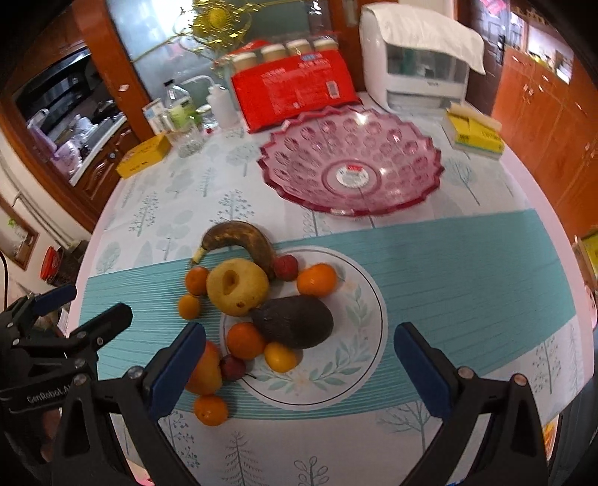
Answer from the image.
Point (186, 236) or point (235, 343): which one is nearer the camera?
point (235, 343)
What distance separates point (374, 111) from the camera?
about 35.1 cm
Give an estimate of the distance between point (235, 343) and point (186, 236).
about 22.3 cm
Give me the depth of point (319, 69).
about 39.4 cm
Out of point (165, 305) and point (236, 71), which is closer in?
point (165, 305)
